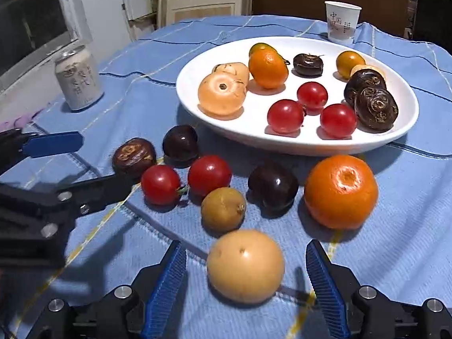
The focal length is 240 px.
[request] The orange located at column 341, row 186 should sit in the middle of the final image. Adding canvas is not allowed, only trimming: which side, right or left?
[A] right [B] left
[reply] B
[request] Printing this photo line by line beginning at the top, would the dark fruit located at column 272, row 185 start printing later than the paper cup?
[A] yes [B] no
[reply] A
[request] If they were matching objects, which would take up more pixels in this wrist-camera shot, the paper cup or the dark fruit located at column 272, row 185?
[A] the dark fruit [B] the paper cup
[reply] A
[request] If depth keying removed only the more distant of the paper cup and the dark fruit located at column 272, row 185, would the dark fruit located at column 272, row 185 disappear from the picture?
[A] no [B] yes
[reply] A
[request] If the robot must leave behind whichever item appears nearer the top of the photo, which of the paper cup or the dark fruit located at column 272, row 185 does it take?
[A] the paper cup [B] the dark fruit
[reply] B
[request] Which way in the image should the dark fruit located at column 272, row 185 be dragged so it ends up nearer the orange located at column 341, row 186, left or right?
[A] right [B] left
[reply] A
